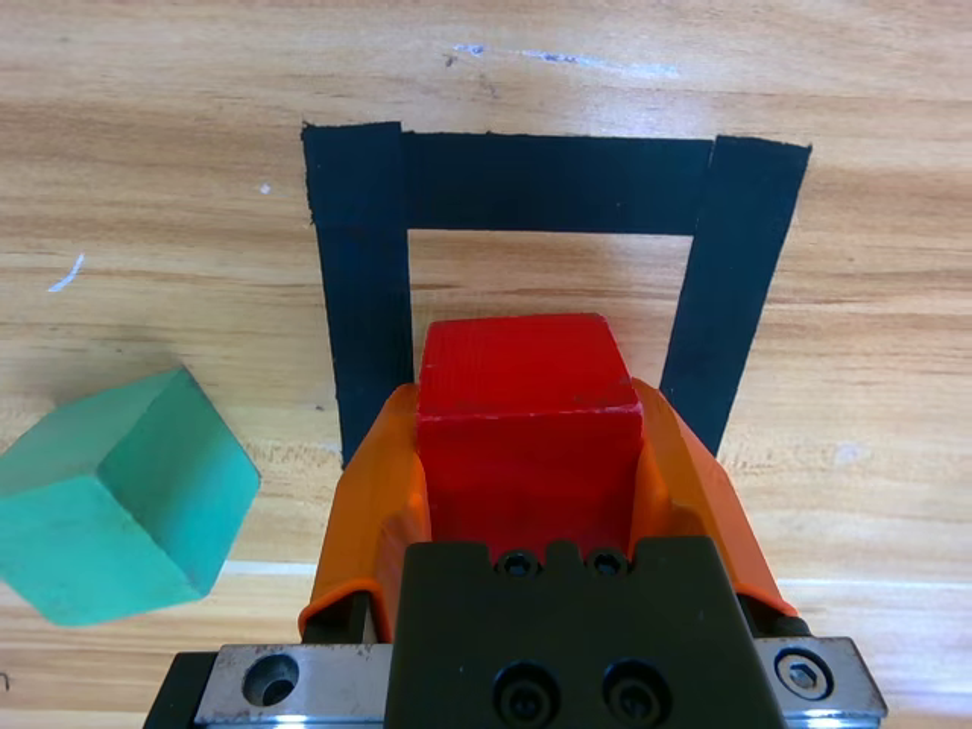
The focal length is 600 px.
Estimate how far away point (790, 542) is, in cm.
17.9
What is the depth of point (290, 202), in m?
0.13
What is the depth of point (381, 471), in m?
0.11
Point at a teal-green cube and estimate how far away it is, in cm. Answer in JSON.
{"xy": [129, 486], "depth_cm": 12.2}
